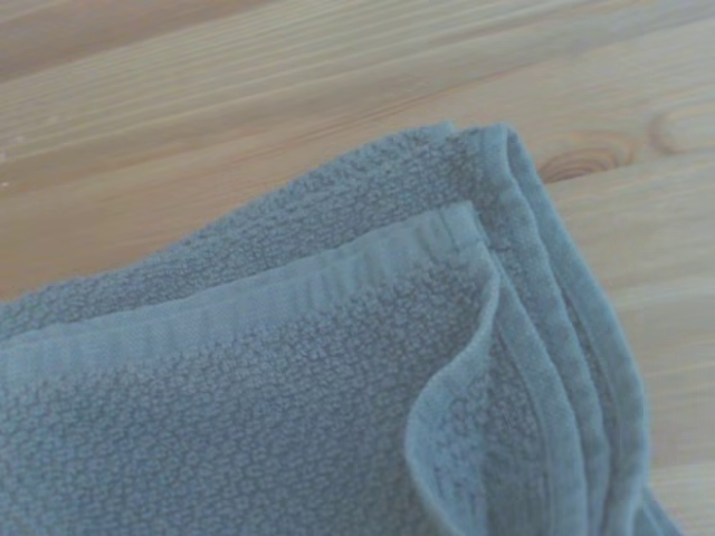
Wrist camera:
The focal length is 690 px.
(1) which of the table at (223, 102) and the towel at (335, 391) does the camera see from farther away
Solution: I'd go with the table.
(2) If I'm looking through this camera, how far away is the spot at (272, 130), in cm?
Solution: The depth is 26.2 centimetres.
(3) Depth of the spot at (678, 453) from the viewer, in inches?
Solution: That's 7.6 inches.
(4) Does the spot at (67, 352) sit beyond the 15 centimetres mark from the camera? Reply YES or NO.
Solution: YES
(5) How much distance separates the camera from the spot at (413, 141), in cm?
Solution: Roughly 23.1 centimetres from the viewpoint.
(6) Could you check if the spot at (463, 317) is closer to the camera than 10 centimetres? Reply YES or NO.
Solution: NO
